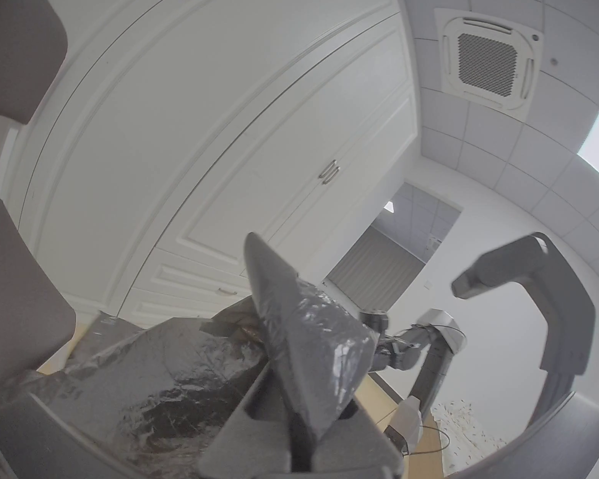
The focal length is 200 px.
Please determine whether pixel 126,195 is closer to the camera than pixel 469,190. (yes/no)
yes

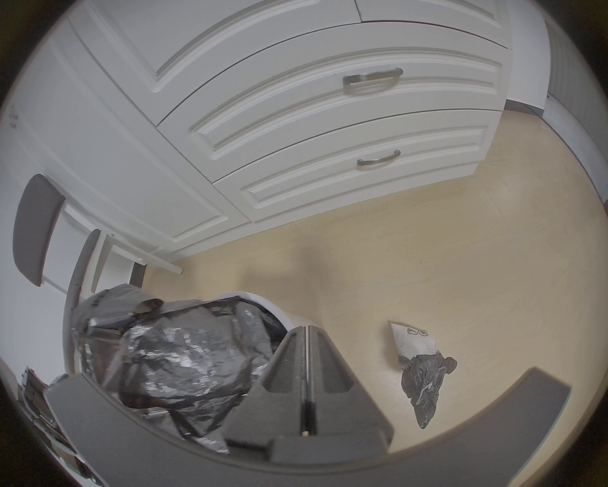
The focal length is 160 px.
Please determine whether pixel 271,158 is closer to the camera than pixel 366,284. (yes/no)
yes

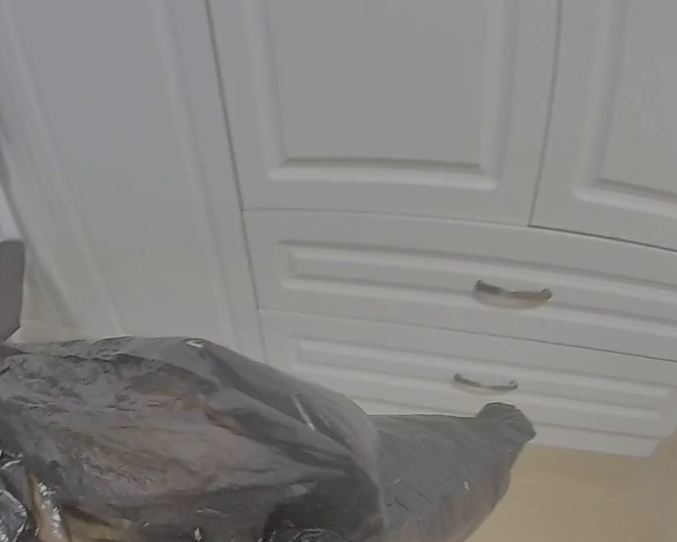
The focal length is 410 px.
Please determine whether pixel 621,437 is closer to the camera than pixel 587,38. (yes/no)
no

